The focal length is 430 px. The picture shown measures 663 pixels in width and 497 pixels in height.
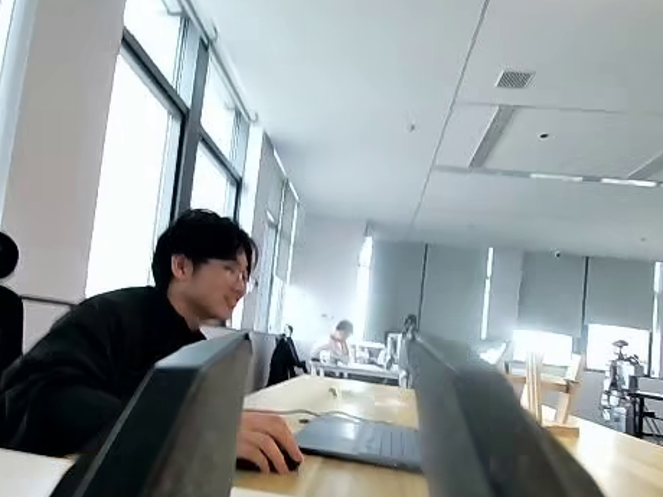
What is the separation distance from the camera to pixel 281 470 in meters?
0.496

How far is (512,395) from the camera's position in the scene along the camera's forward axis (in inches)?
2.63

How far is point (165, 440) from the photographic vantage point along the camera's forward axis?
0.057m

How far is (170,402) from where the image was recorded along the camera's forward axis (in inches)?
2.46

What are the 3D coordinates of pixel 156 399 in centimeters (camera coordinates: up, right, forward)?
(-2.3, -2.7, 6.3)

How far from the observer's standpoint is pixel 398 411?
940mm

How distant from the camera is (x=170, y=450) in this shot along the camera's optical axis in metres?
0.056

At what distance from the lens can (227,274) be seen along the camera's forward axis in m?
0.919

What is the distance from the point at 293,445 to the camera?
52.5cm

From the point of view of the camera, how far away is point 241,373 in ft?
0.288
